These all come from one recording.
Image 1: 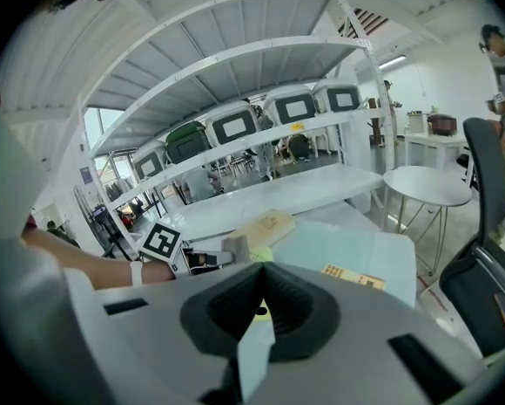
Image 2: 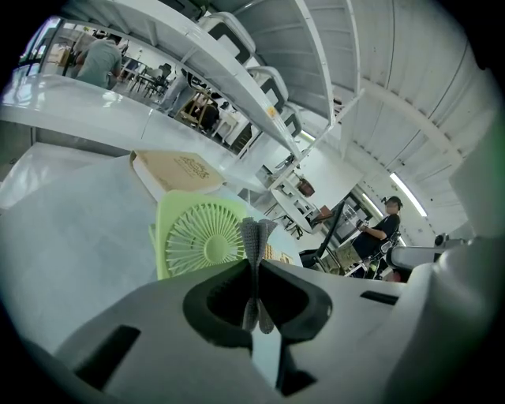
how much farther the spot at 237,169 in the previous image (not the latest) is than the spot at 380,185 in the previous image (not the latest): 3679mm
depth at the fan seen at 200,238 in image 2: 125mm
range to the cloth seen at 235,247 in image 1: 313mm
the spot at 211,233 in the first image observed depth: 774mm
